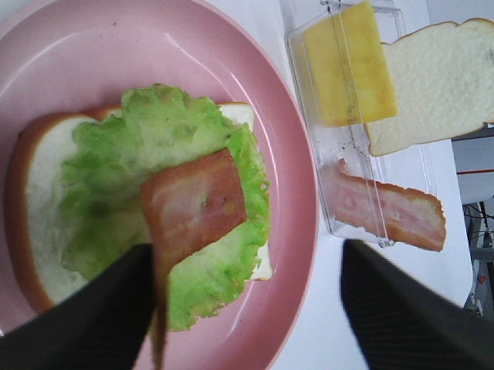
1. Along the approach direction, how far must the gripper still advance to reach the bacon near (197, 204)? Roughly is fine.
About 0.06 metres.
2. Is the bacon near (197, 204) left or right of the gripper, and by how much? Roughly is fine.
Left 0.02 metres.
